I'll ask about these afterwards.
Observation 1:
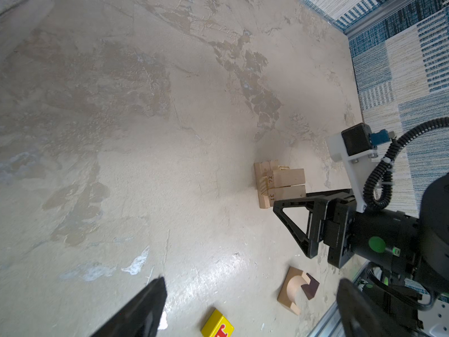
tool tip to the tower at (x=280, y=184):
198 mm.
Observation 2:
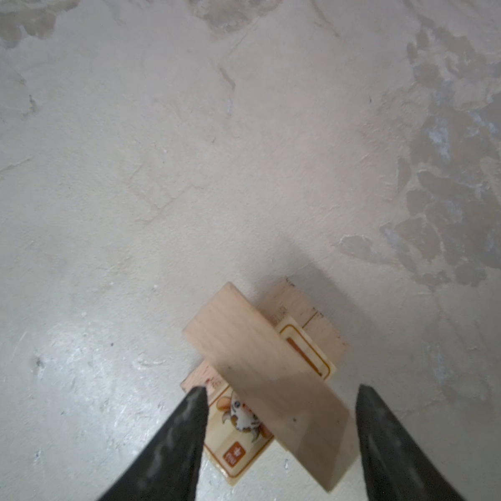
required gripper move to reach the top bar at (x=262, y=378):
6 mm to the left / 1 mm up / 10 mm forward.
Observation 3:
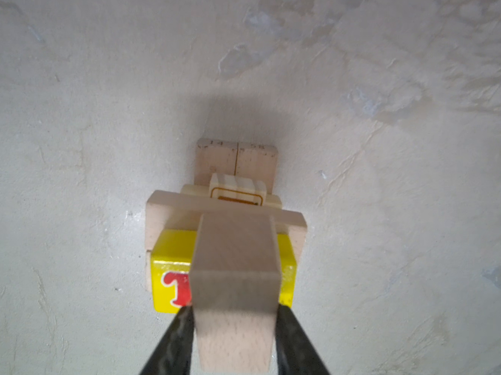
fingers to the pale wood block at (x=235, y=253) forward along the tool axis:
5 mm.
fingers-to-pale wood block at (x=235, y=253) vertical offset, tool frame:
27 mm up.
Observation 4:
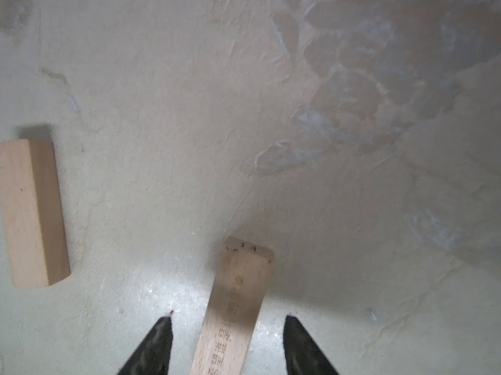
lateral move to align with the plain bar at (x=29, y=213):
105 mm to the left.
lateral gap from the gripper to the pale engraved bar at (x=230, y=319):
2 mm to the right.
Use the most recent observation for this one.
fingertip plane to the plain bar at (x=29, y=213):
47 mm.
